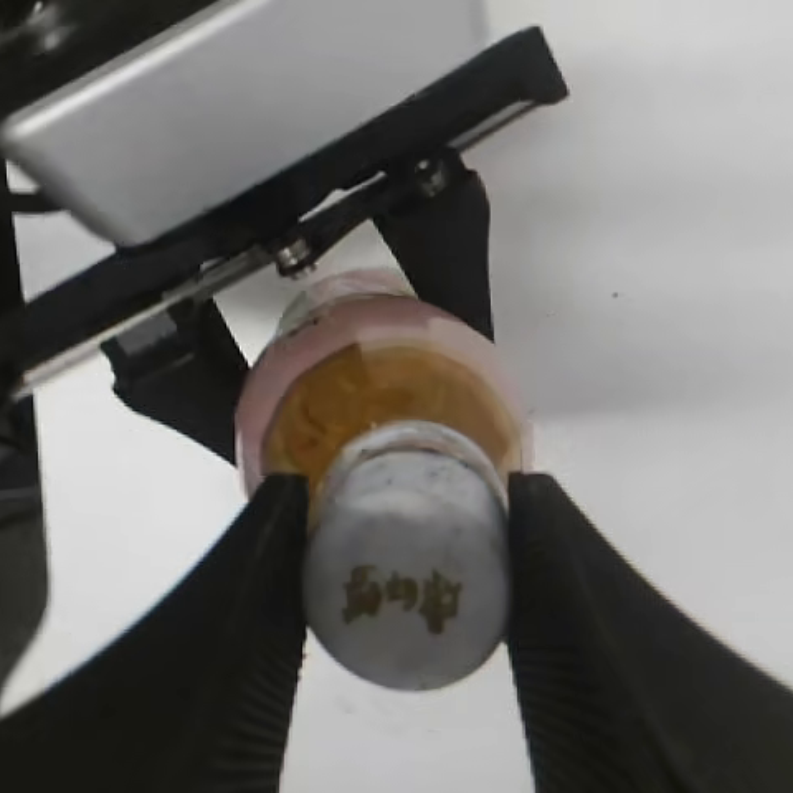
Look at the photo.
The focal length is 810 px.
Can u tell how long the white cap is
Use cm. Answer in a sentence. From one end to the other, the white cap is roughly 3.6 centimetres.
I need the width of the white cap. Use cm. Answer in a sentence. The white cap is approximately 2.6 centimetres in width.
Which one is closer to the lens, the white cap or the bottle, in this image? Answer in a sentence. Measured from the camera, the closer of the white cap and the bottle is the white cap.
